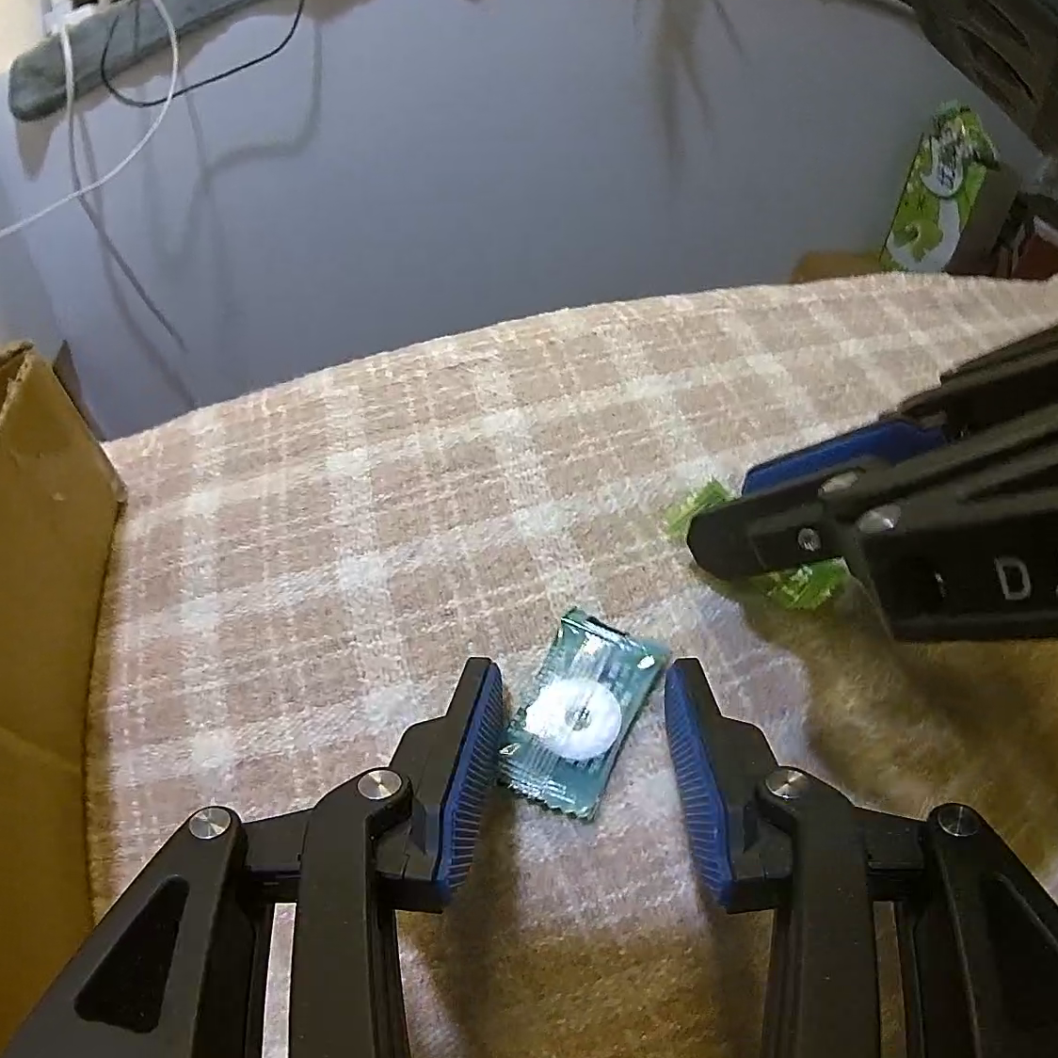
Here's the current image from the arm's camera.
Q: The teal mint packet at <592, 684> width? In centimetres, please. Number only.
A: 2.3
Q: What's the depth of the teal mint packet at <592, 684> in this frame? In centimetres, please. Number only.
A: 12.3
